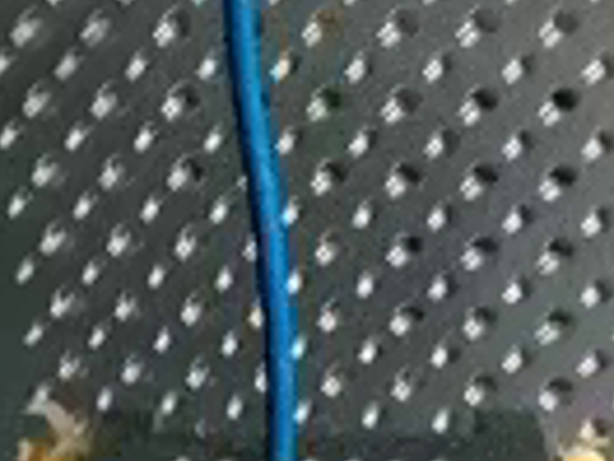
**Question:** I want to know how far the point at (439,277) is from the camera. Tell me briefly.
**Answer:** The camera is separated from the point at (439,277) by 14.8 inches.

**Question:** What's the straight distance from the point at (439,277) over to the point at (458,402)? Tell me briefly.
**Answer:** The point at (439,277) and the point at (458,402) sit about 1.5 inches from each other.

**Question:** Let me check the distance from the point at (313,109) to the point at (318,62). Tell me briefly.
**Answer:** A string stretched from the point at (313,109) to the point at (318,62) would measure 0.5 inches.

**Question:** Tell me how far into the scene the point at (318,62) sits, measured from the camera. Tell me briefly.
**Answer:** The range from the camera to the point at (318,62) is 14.3 inches.

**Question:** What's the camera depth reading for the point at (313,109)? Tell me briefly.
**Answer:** In this image, the depth of the point at (313,109) is roughly 14.5 inches.

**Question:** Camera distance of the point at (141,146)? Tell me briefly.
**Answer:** The camera sees the point at (141,146) at a depth of 15.0 inches.

